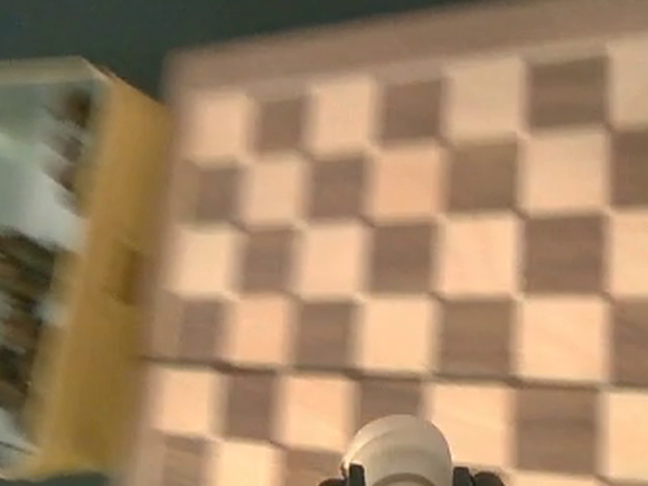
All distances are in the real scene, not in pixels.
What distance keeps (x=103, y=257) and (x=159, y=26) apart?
0.143m

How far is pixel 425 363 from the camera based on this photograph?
0.269 m

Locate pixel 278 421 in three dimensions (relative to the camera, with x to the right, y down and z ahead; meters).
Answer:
(-0.017, 0.069, 0.295)

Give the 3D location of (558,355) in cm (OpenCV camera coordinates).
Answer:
(7.8, 3.8, 24.5)

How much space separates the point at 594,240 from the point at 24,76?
28.8cm

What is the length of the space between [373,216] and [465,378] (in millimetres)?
73

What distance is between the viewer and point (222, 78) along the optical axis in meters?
0.350

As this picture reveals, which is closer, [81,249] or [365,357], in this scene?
[365,357]

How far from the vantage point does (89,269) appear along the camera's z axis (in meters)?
0.332

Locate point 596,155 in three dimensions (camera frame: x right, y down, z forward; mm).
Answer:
(94, -30, 253)

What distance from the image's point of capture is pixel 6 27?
483 mm

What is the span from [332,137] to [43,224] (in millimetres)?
195

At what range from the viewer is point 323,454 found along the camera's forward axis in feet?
0.924

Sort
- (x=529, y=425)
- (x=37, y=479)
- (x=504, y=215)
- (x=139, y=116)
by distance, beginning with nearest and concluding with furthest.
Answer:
1. (x=529, y=425)
2. (x=504, y=215)
3. (x=139, y=116)
4. (x=37, y=479)

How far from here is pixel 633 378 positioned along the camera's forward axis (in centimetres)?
23.1

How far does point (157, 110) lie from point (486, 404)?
207 mm

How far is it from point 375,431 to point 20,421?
324 mm

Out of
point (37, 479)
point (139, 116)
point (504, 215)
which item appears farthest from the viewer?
point (37, 479)

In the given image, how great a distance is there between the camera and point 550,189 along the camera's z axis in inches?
10.19

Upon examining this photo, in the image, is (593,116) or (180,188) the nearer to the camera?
(593,116)

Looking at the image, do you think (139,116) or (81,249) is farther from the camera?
(139,116)

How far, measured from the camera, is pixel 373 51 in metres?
0.311

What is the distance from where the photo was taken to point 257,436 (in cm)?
29.8
